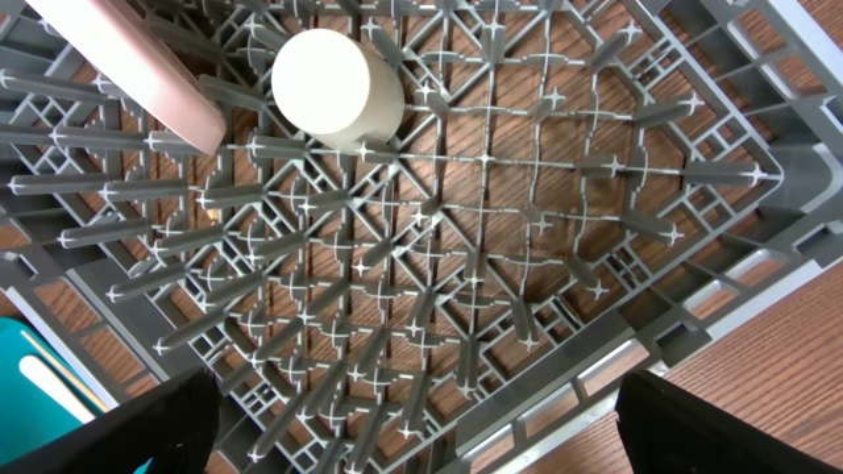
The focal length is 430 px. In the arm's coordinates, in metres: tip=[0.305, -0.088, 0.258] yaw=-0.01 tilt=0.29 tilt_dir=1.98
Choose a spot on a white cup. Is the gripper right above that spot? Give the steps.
White cup: pixel (337, 92)
Where the gripper would land: (458, 229)
Error right in the picture ≈ -0.066 m
Error up in the picture ≈ 0.089 m
Picture right, in the arm's axes = (cos(yaw), sin(yaw)) = (cos(-0.01), sin(-0.01)) = (1.000, -0.010)
Picture up, in the arm's axes = (-sin(yaw), cos(yaw)) = (0.010, 1.000)
Move = error right × picture right + error up × picture up = -0.066 × (1.000, -0.010) + 0.089 × (0.010, 1.000) = (-0.065, 0.090) m
New position = tip + move = (0.305, -0.088) + (-0.065, 0.090) = (0.240, 0.002) m
Distance to move = √((-0.065)² + 0.090²) = 0.111 m
Lined up (within 0.02 m)? 0.111 ≥ 0.02, so no
